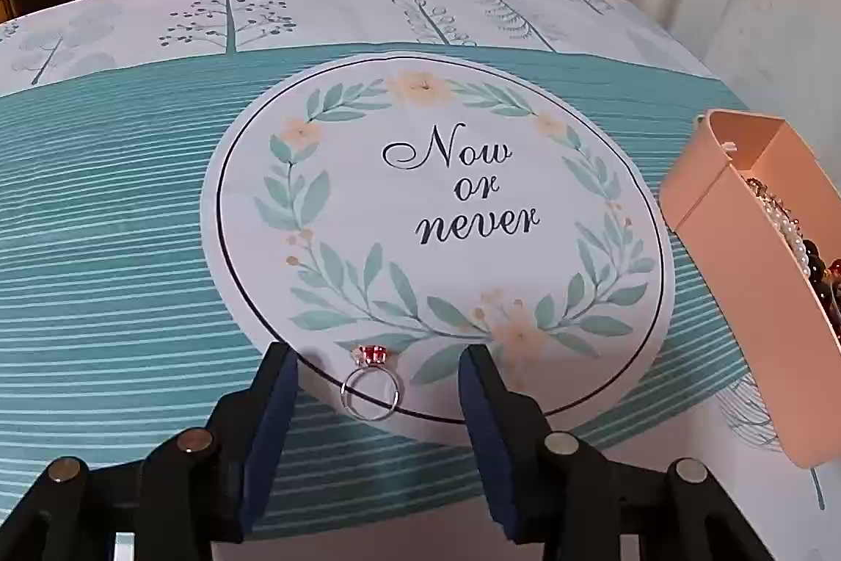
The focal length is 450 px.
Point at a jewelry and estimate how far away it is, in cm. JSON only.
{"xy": [368, 356], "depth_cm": 13.2}
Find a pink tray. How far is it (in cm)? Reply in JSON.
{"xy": [694, 191], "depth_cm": 16.3}
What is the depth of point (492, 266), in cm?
15.7
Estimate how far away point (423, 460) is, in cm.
11.5
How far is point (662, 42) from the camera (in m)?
0.333
